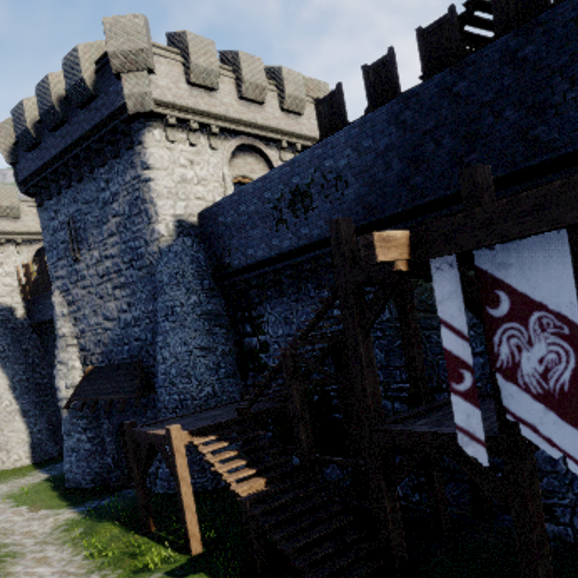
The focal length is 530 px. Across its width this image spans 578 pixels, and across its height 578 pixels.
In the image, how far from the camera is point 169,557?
13.1 meters

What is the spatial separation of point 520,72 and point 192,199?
44.0 ft

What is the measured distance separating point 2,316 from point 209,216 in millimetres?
20888

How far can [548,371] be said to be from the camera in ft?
18.3

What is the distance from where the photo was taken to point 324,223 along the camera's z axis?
15.2 meters

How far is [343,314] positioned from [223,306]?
10.5 metres

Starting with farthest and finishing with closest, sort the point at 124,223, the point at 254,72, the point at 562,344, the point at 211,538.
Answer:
the point at 254,72, the point at 124,223, the point at 211,538, the point at 562,344

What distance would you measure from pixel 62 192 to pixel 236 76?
362 inches

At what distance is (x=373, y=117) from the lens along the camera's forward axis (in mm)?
13416

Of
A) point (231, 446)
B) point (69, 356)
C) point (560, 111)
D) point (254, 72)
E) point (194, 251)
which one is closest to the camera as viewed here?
point (560, 111)

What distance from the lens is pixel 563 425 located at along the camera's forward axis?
548cm

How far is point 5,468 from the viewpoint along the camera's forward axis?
32279mm

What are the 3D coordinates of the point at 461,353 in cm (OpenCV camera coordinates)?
(209, 78, 626)

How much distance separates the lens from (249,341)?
1984cm

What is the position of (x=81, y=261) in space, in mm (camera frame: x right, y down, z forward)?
(-9001, -1110, 24225)

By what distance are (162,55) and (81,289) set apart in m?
10.4

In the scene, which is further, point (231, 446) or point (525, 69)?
point (231, 446)

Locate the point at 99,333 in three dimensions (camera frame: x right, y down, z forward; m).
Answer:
(-8.14, 1.99, 23.68)

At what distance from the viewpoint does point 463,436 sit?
20.4ft

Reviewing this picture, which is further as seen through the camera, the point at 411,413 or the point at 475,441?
the point at 411,413

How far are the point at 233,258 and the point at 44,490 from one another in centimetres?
1520

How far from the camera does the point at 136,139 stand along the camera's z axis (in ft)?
67.6
